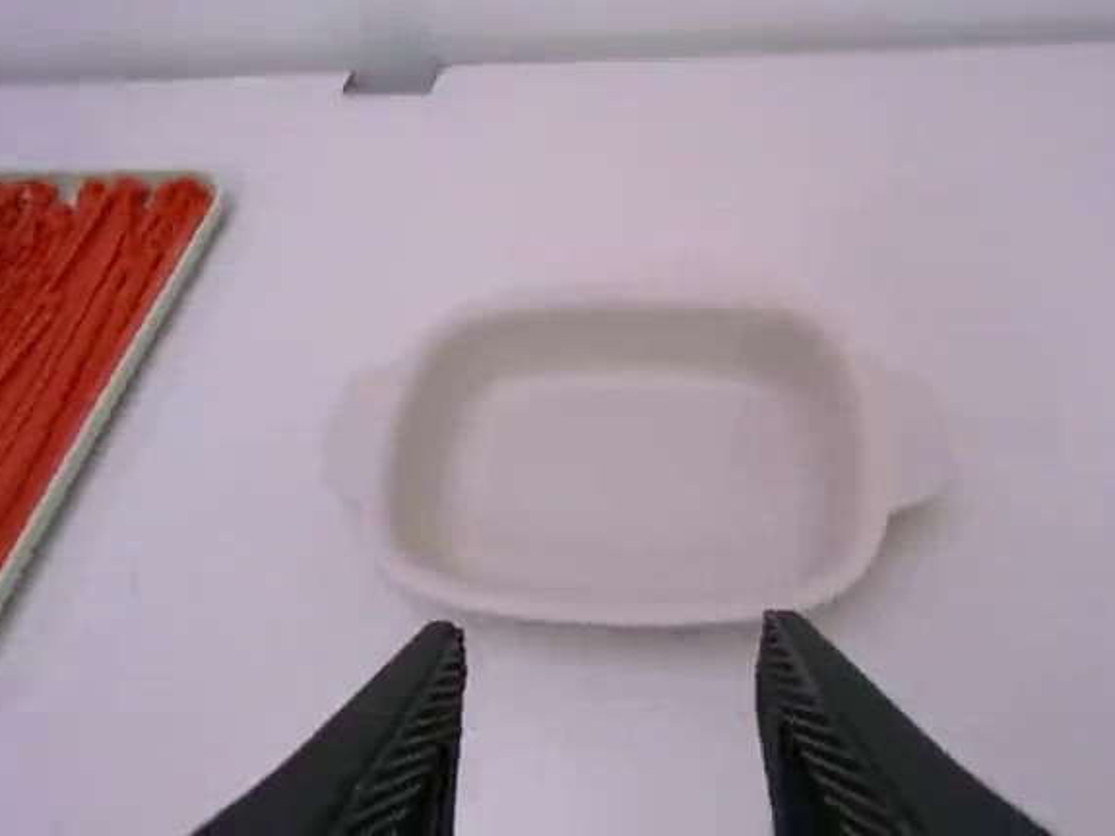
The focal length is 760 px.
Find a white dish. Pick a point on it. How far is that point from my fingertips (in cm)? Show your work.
Where the fingertips would meet: at (615, 658), depth ≈ 9.5 cm
White dish: at (600, 462), depth ≈ 33.3 cm
Forward = object depth - fingertip depth = 33.3 - 9.5 = 23.8 cm
Right of the fingertips ≈ -0.5 cm
Down from the fingertips ≈ 0.1 cm
Distance = √(forward² + right² + down²) = √(23.8² + (-0.5)² + 0.1²) = 23.8 cm
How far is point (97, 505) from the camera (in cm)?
34.4
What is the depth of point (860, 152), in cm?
44.2
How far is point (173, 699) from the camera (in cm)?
29.0
